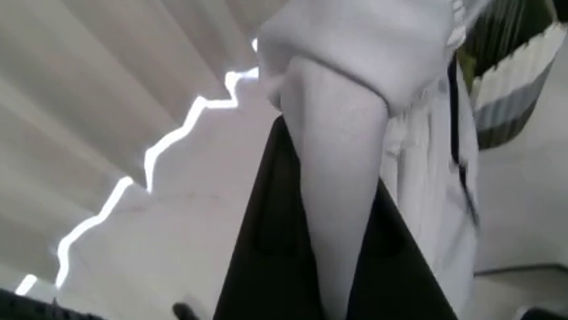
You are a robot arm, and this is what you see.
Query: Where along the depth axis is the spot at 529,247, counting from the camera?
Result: The spot at 529,247 appears at a camera distance of 3.4 feet.
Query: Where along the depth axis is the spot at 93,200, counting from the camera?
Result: The spot at 93,200 appears at a camera distance of 4.5 feet.
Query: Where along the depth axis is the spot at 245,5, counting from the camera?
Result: The spot at 245,5 appears at a camera distance of 4.6 feet.
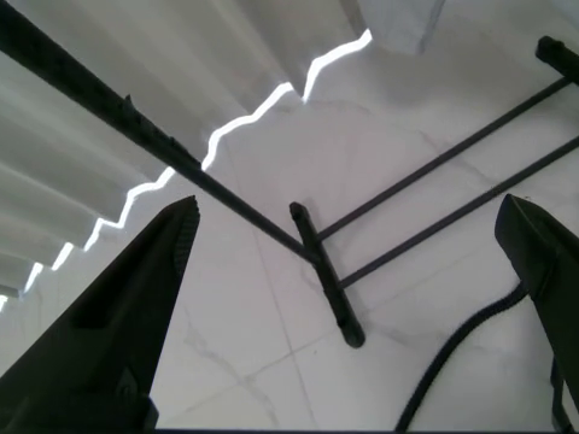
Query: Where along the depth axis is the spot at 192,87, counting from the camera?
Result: The spot at 192,87 appears at a camera distance of 4.0 feet.
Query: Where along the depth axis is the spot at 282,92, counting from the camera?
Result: The spot at 282,92 appears at a camera distance of 4.1 feet.
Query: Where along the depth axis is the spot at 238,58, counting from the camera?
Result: The spot at 238,58 appears at a camera distance of 3.8 feet.
